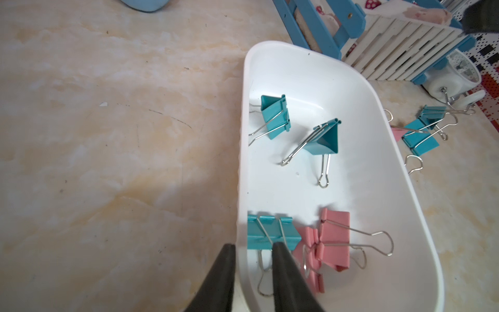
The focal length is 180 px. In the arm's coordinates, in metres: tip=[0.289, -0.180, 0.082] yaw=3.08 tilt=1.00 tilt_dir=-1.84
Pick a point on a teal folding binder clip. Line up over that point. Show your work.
Teal folding binder clip: at (269, 230)
Going straight down, the gripper lands at: (248, 253)
Offset right in the picture ≈ 0.034 m
Offset up in the picture ≈ 0.017 m
Picture right, in the arm's axes = (cos(yaw), sin(yaw)) = (cos(3.08), sin(3.08)) = (-0.998, 0.062)
Picture up, in the arm's axes = (-sin(yaw), cos(yaw)) = (-0.062, -0.998)
Move = offset right * picture right + offset up * picture up = 0.034 * (-0.998, 0.062) + 0.017 * (-0.062, -0.998) = (-0.035, -0.015) m
New position = tip + move = (0.289, -0.180) + (-0.035, -0.015) = (0.254, -0.195) m
Distance to move = sqrt((-0.035)^2 + (-0.015)^2) = 0.038 m
Lined up before the move (within 0.02 m)? 0.038 >= 0.02, so no
